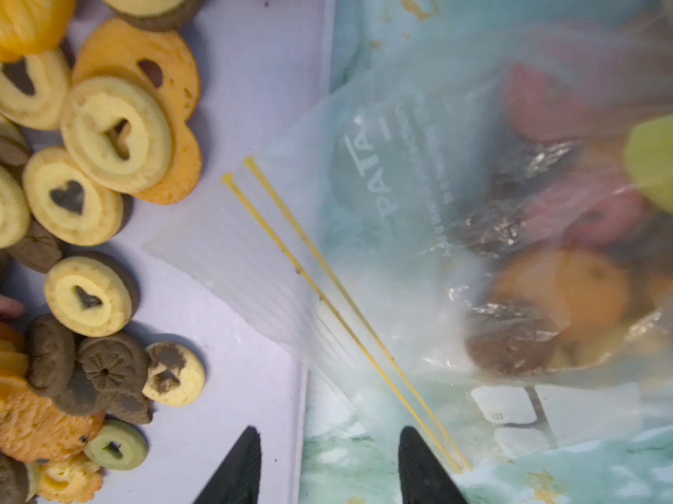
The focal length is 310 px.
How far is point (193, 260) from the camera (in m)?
0.119
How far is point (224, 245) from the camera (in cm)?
11.7
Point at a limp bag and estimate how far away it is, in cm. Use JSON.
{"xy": [474, 239], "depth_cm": 11.7}
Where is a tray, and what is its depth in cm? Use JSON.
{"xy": [259, 44], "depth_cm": 9.4}
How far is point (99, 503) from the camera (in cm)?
17.3
